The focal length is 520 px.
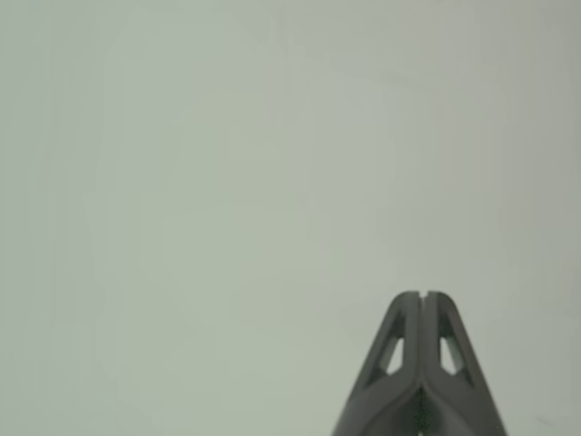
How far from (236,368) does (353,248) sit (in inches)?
10.63

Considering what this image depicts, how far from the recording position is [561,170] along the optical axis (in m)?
0.60

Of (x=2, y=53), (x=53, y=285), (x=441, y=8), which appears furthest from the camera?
(x=53, y=285)

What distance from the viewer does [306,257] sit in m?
0.71

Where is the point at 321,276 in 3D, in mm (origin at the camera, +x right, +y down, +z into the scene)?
(40, 80, 714)

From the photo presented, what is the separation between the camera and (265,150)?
657mm

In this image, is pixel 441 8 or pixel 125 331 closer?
pixel 441 8

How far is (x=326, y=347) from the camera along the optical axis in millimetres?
760

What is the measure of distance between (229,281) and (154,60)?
0.29 metres

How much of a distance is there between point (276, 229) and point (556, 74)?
15.65 inches

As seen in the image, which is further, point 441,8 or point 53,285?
point 53,285

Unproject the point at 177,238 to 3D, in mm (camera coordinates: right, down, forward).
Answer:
(-143, 29, 723)

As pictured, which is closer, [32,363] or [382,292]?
[382,292]

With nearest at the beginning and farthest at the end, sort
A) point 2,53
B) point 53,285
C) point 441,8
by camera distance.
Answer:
point 441,8 → point 2,53 → point 53,285

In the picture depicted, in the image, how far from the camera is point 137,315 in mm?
780

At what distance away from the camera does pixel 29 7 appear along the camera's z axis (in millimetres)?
636

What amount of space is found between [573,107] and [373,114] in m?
0.24

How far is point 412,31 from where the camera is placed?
57.6 cm

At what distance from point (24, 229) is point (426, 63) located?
545 millimetres

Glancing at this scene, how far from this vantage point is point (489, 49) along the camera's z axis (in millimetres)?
566

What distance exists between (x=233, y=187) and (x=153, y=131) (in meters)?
0.11

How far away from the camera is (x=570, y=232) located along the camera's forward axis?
628mm

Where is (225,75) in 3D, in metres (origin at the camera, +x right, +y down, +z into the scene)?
(-0.069, -0.159, 0.632)
